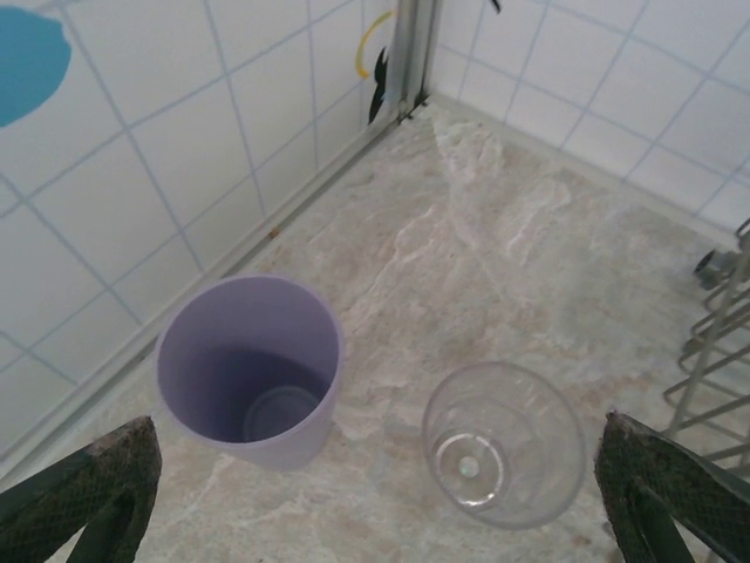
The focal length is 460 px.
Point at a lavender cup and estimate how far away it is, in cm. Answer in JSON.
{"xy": [249, 370], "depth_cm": 29.7}
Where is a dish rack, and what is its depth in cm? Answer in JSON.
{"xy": [717, 334], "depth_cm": 27.6}
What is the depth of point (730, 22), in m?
0.344
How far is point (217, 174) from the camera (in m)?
0.375
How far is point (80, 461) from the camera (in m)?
0.073
